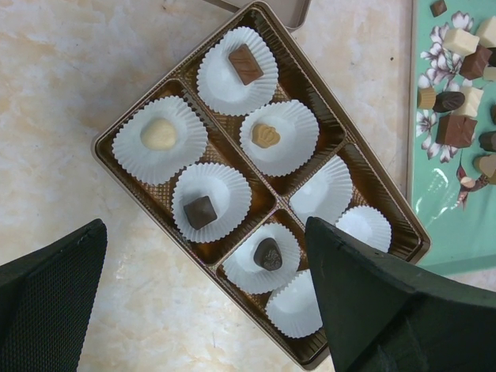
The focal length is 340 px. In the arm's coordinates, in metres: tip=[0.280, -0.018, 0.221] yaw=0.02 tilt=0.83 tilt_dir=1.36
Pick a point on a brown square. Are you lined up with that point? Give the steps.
Brown square: pixel (455, 127)
Going straight down, the gripper lands at: (158, 188)
Error right in the picture ≈ 0.352 m
Error up in the picture ≈ 0.069 m
Picture right, in the arm's axes = (cos(yaw), sin(yaw)) = (cos(0.02), sin(0.02)) = (1.000, 0.020)
Picture up, in the arm's axes = (-sin(yaw), cos(yaw)) = (-0.020, 1.000)
Move = error right × picture right + error up × picture up = 0.352 × (1.000, 0.020) + 0.069 × (-0.020, 1.000) = (0.351, 0.076) m
New position = tip + move = (0.280, -0.018) + (0.351, 0.076) = (0.631, 0.058) m
Length of the move = √(0.351² + 0.076²) = 0.359 m
Lined up (within 0.02 m)? 0.359 ≥ 0.02, so no
